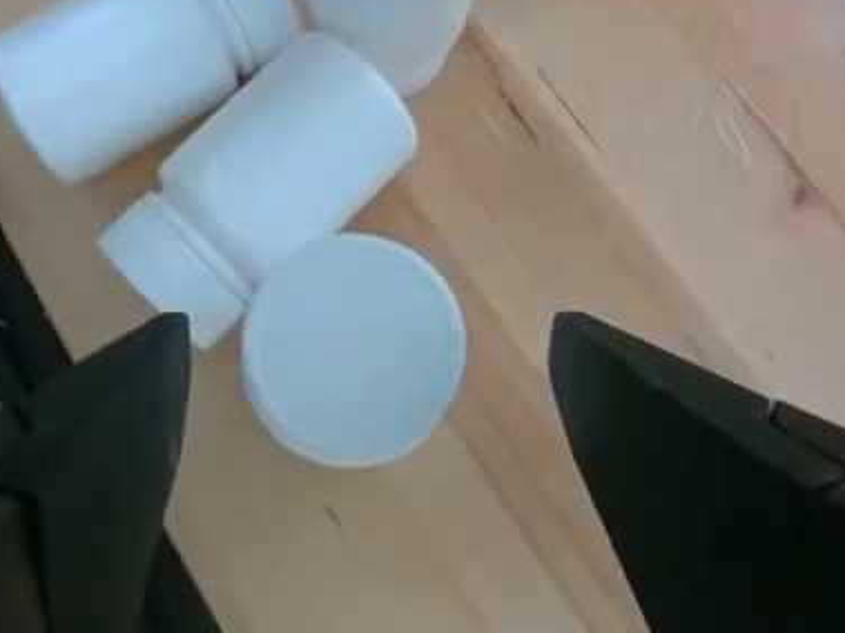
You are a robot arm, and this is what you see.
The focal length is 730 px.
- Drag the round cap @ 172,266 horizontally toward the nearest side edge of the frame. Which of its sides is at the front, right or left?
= left
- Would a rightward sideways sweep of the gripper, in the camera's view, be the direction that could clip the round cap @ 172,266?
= no
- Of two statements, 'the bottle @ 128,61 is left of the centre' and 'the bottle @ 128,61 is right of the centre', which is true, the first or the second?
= the first
